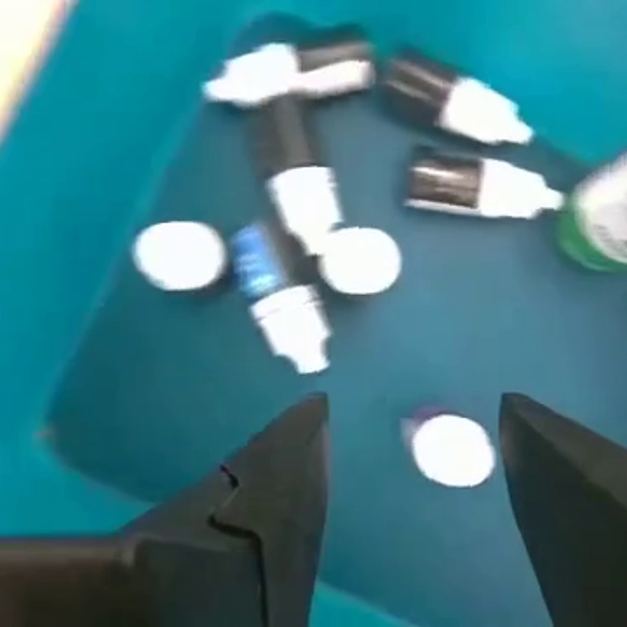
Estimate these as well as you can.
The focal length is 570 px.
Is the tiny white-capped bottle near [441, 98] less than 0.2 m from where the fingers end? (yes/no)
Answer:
yes
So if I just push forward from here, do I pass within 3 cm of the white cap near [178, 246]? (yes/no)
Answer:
no
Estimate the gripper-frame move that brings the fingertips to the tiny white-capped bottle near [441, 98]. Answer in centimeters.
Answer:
right: 1.4 cm, then up: 5.8 cm, then forward: 8.8 cm
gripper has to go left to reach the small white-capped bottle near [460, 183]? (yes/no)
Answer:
no
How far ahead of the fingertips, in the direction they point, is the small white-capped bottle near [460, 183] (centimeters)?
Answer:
7.7 cm
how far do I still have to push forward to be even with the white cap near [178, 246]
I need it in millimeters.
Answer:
43 mm
